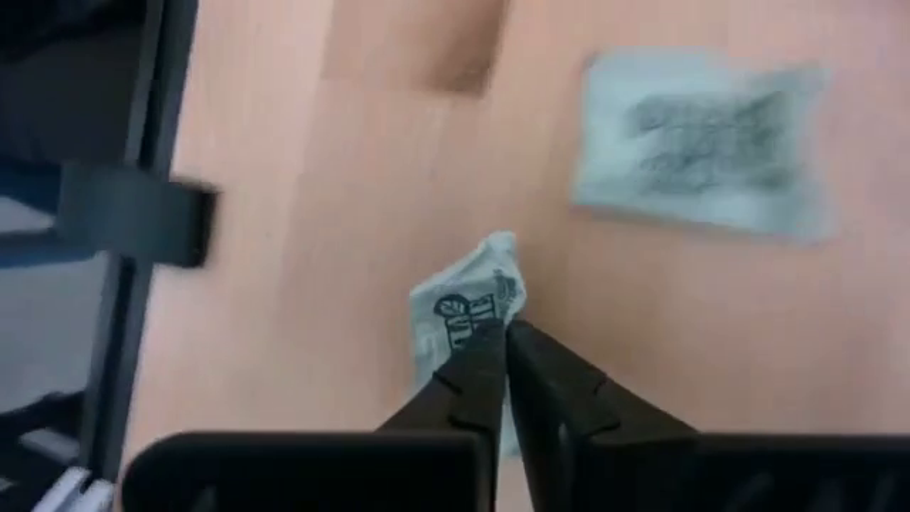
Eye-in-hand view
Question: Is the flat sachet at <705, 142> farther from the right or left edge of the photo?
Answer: left

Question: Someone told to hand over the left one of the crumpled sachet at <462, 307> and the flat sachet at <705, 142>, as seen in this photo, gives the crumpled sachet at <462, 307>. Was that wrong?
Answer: no

